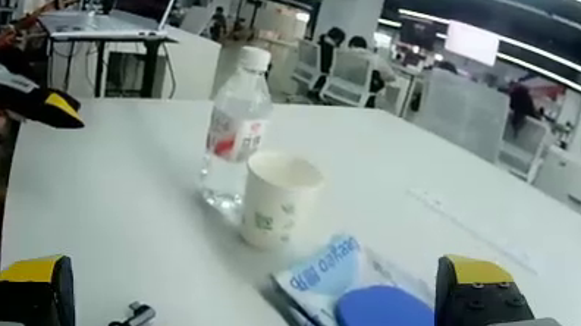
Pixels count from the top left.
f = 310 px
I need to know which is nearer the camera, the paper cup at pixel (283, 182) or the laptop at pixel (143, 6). paper cup
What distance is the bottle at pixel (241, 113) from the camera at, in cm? 30.7
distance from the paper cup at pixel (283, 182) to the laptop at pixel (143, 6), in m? 0.629
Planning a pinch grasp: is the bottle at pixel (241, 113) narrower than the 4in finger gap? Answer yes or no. Yes.
